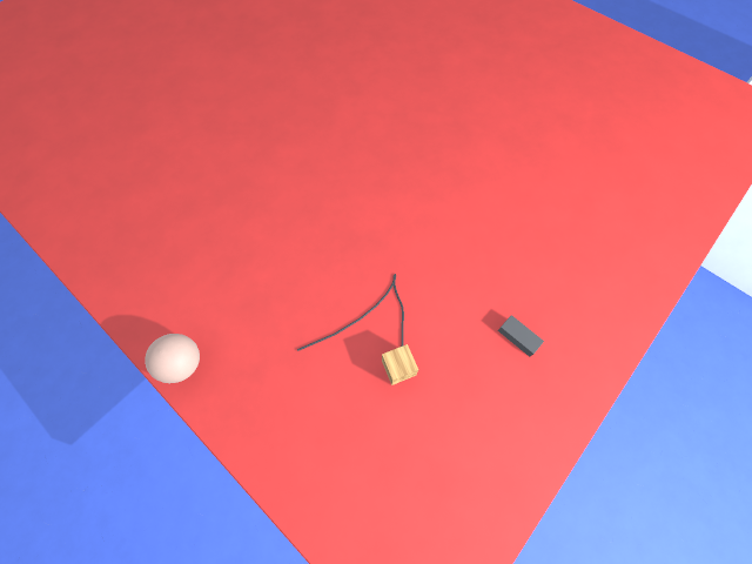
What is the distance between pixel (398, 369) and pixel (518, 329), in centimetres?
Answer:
18.7
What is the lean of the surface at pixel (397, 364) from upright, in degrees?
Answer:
90
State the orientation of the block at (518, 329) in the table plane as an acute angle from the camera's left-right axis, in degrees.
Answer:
44
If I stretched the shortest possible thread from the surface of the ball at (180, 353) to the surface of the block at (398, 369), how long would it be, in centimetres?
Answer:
25.2
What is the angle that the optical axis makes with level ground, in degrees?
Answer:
66
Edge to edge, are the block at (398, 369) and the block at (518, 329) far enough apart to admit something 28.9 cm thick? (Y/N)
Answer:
N
